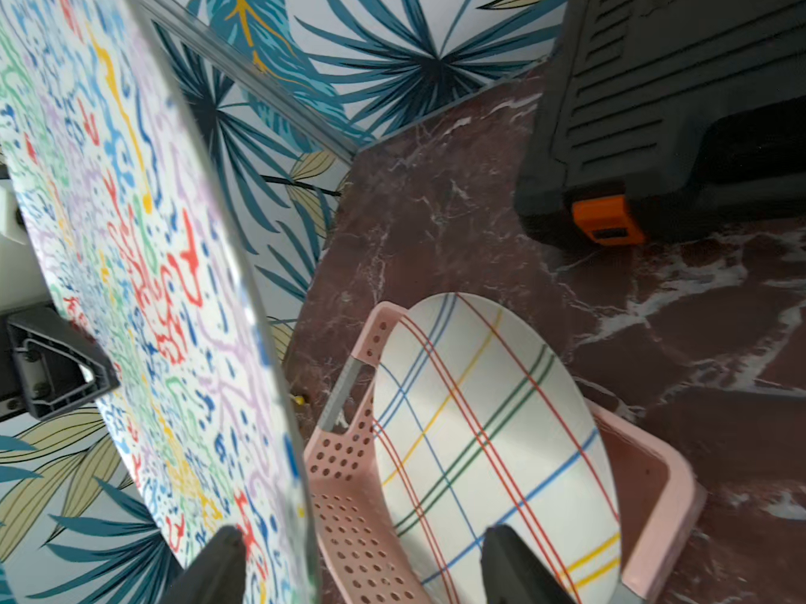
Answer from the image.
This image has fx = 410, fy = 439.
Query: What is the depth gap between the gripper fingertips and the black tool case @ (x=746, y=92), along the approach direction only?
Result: Roughly 8.0 in.
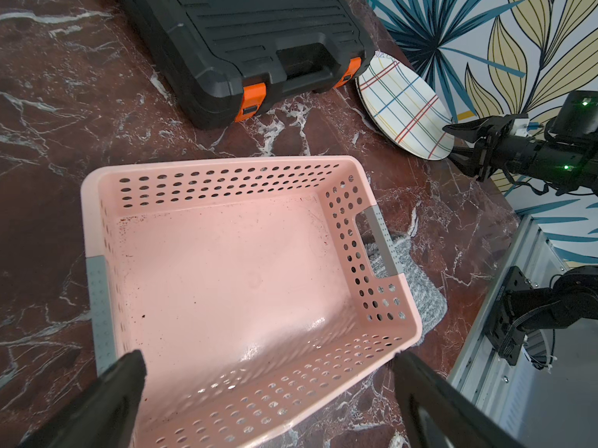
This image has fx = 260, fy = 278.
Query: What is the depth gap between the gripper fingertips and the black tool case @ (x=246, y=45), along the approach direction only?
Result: Roughly 12.5 in.
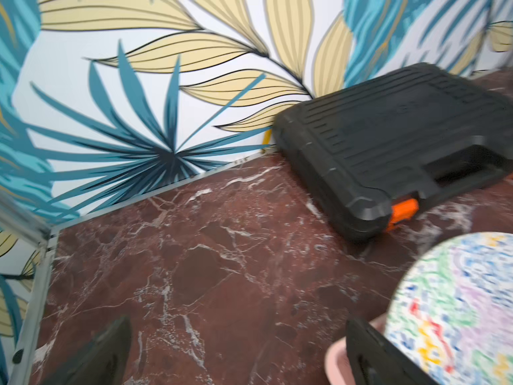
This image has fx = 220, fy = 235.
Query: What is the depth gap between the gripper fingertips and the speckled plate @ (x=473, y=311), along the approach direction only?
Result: Roughly 3.0 in.
